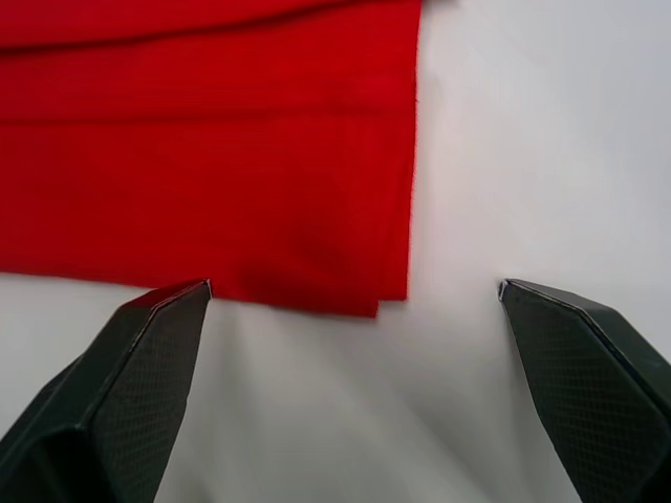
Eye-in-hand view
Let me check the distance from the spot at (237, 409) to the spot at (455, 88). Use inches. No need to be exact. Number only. 4
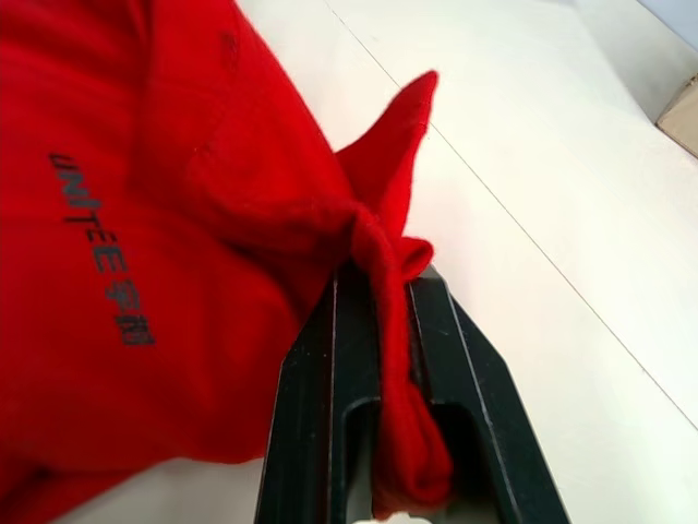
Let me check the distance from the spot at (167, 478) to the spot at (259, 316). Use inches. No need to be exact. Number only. 2
